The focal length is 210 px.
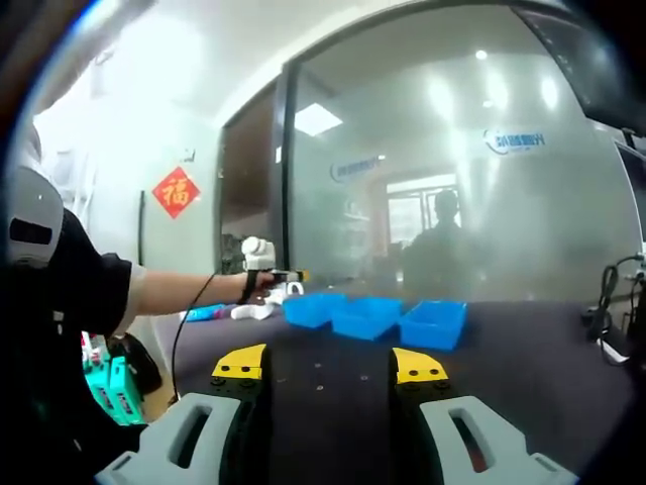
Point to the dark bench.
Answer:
[525, 343]

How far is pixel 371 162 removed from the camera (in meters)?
0.776

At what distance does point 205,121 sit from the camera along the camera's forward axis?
148.3 centimetres

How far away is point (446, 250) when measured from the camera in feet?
2.064

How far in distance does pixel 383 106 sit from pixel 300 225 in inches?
26.30

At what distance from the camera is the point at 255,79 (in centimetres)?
129.8

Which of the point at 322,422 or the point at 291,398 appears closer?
the point at 322,422

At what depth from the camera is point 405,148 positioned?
691 millimetres

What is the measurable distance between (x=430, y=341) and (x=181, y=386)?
424 millimetres

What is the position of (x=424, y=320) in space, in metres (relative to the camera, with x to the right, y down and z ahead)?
(0.215, 0.170, 0.461)

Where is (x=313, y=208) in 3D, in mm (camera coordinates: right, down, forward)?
(-96, -188, 967)

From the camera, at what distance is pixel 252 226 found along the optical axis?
1.405 meters

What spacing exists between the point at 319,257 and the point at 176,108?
196.2cm

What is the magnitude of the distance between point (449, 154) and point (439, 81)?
1.108ft

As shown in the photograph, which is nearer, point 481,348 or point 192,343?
point 481,348

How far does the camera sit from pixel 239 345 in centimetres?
39.0

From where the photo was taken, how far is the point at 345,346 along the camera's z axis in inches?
15.53

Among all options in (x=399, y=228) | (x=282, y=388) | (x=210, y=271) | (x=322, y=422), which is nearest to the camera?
(x=322, y=422)
